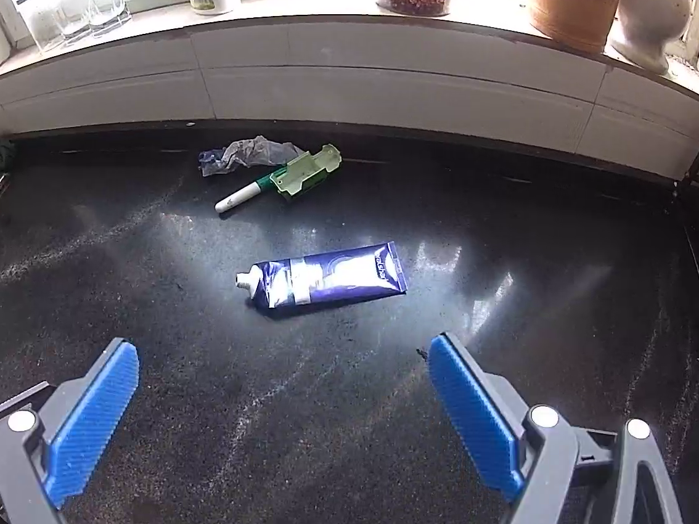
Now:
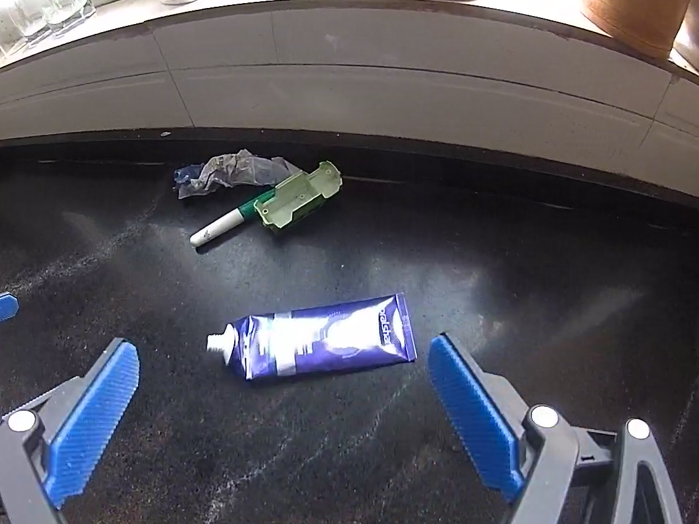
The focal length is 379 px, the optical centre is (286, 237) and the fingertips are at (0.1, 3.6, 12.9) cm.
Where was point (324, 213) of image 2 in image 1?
[327, 185]
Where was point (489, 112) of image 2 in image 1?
[458, 103]
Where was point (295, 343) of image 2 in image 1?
[308, 280]
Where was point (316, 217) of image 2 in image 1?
[320, 189]
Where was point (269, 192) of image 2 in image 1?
[282, 169]
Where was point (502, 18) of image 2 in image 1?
[463, 29]
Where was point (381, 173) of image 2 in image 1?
[372, 155]
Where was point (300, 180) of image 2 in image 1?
[307, 160]
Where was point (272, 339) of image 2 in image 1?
[289, 277]
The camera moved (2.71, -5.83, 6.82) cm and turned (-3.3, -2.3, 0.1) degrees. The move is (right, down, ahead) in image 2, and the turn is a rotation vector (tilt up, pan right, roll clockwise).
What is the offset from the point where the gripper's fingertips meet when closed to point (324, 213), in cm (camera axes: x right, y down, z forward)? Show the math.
Same point in image 1: (327, 185)
Lens distortion: small
With the camera's turn undone = (327, 185) rotated by (3.3, 2.3, -0.1) degrees = (343, 162)
Shift in y = 162 - 213 = -51 px
Pixels from centre = 162 - 237 = -75 px
Depth = (focal length * move down - pixels from centre * move ahead) / shift = (379 * (-5.83) - (-75) * 6.82) / (-51) = (-2209.57 - (-511.5)) / (-51) = -1698.07 / (-51) = 33.3 cm
Right of the camera = (x - centre x) * depth / focal length = (324 - 286) * 33.3 / 379 = 3.3 cm
Down from the camera = (y - centre y) * depth / focal length = (213 - 237) * 33.3 / 379 = -2.1 cm
Offset = (right, down, depth) - fingertips = (3.3, -2.1, 33.3) - (0.1, 3.6, 12.9) = (3.2, -5.7, 20.4) cm
Between the fingers? no
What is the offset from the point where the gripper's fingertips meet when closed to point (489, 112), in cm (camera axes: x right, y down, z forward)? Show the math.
Same point in image 1: (458, 103)
Lens distortion: too large to triangulate
Depth ≈ 26.6 cm
Right of the camera ≈ 16.7 cm
Down from the camera ≈ -10.3 cm
Offset = (right, down, depth) - fingertips = (16.7, -10.3, 26.6) - (0.1, 3.6, 12.9) = (16.6, -13.9, 13.7) cm
Between the fingers? no
